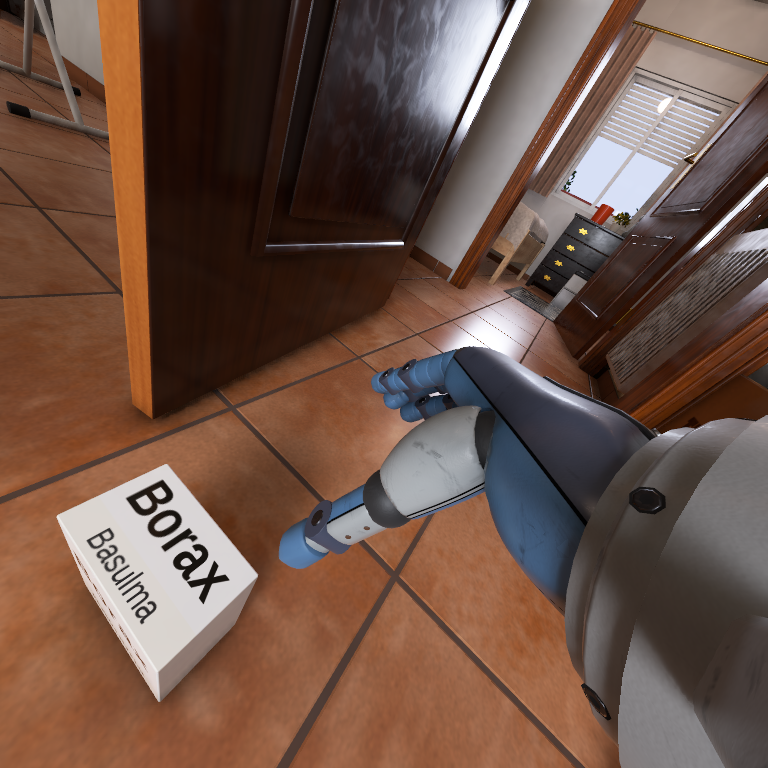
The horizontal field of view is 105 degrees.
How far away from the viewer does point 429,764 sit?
0.811ft

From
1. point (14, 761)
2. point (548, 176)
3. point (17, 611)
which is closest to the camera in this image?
point (14, 761)

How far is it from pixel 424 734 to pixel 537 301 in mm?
3073

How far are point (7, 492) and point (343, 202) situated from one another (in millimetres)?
487

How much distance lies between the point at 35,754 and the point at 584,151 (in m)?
4.90

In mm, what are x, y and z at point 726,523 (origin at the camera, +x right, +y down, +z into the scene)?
(38, 15, 32)

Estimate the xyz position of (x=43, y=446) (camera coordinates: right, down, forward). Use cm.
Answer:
(-34.8, 6.4, 29.8)

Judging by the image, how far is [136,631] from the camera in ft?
0.51

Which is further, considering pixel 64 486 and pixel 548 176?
pixel 548 176

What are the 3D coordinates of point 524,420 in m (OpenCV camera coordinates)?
(0.033, 0.009, 0.068)

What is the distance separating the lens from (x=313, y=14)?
0.804ft

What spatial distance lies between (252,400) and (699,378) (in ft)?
2.91

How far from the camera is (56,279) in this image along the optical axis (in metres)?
0.47

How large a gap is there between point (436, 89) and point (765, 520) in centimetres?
65.6

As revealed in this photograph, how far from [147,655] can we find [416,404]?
0.19 m

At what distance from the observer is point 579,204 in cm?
345.4

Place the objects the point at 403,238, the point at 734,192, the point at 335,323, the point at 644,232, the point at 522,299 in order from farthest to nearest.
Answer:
the point at 522,299 > the point at 644,232 > the point at 734,192 > the point at 403,238 > the point at 335,323

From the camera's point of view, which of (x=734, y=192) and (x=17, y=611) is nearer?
(x=17, y=611)

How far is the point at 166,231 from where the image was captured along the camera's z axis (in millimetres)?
244

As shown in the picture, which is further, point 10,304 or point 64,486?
point 10,304

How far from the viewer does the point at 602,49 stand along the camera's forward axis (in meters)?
1.14

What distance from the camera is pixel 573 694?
336mm

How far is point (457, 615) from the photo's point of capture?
0.35 meters
